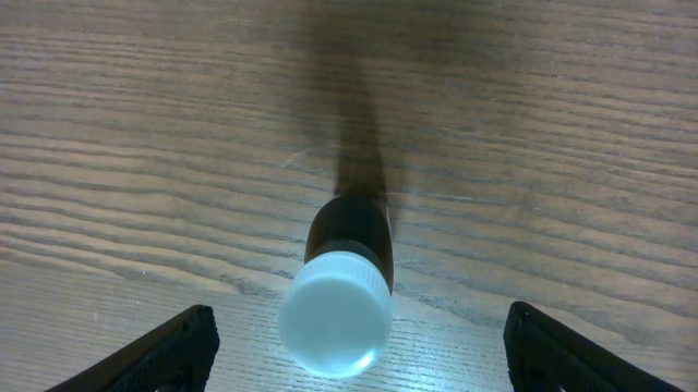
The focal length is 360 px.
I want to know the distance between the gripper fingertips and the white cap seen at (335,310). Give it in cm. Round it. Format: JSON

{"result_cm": 1}

